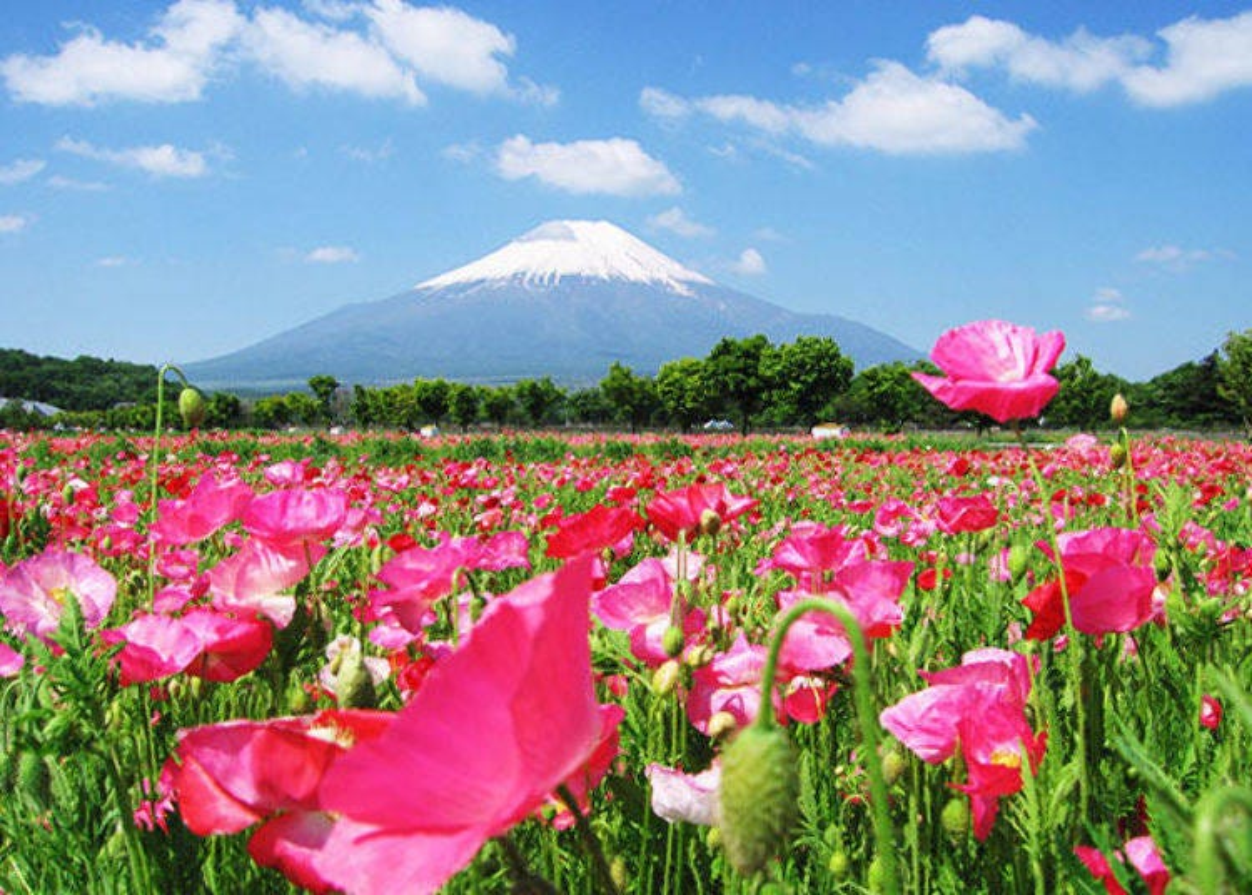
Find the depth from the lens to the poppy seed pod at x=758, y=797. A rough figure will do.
Approximately 200 mm.
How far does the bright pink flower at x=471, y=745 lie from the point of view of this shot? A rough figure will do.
Approximately 198 mm.
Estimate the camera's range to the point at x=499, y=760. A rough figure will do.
Approximately 198 mm.
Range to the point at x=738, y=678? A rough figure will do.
Approximately 208 mm.
